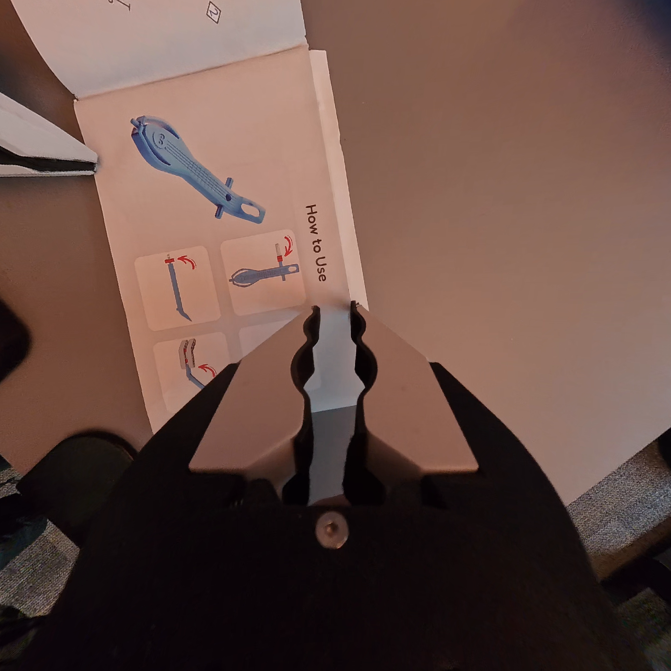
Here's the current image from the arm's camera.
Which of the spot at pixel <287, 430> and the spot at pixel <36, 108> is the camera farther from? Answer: The spot at pixel <36, 108>
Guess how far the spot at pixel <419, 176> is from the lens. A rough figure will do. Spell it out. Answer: Six inches
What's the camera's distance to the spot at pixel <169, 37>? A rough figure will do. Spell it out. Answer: Five inches
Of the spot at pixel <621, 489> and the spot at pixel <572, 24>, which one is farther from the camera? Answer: The spot at pixel <621, 489>
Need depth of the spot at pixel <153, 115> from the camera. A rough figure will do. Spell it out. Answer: Six inches
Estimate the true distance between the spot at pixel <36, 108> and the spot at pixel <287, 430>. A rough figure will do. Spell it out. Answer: Nine inches
